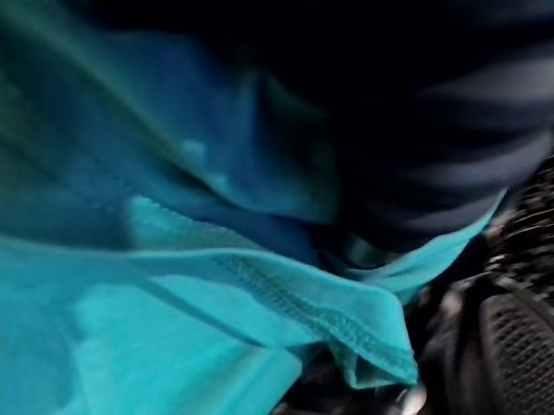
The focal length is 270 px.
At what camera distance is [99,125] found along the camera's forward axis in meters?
0.07

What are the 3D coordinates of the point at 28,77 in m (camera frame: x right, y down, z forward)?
(-0.057, -0.032, 0.060)

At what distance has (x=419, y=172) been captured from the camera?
0.209 ft

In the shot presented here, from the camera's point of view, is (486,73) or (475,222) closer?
(486,73)

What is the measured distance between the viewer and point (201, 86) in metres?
0.06

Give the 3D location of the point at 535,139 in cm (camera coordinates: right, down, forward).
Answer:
(5.4, -1.8, 5.8)

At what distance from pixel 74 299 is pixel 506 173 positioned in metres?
0.11

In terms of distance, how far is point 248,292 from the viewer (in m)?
0.08

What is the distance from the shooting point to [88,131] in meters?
0.07

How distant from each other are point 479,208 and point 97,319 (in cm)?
10.1

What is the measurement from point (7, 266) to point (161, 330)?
0.122 ft

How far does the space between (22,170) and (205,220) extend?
44 millimetres

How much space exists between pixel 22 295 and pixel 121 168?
3.6 centimetres

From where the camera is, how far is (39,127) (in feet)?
0.21

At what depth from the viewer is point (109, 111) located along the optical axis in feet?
0.21

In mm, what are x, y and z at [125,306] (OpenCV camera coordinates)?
(-41, 22, 70)

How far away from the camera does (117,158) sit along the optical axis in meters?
0.07

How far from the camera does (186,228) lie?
7.3 cm
